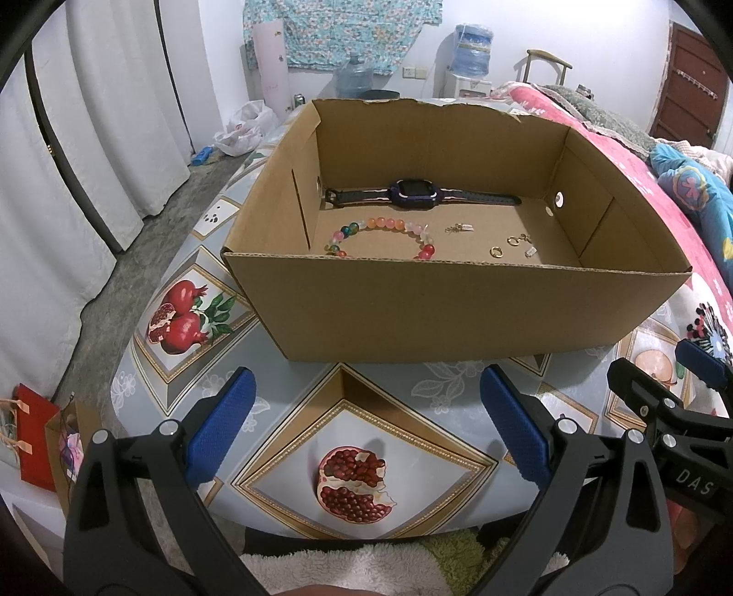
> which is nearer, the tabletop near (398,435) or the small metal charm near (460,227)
tabletop
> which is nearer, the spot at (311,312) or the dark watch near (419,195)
spot at (311,312)
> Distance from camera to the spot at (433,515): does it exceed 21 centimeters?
No.
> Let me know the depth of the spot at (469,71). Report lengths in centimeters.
134.5
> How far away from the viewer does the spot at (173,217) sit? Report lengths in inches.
42.5
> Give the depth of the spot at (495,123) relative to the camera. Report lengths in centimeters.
23.7
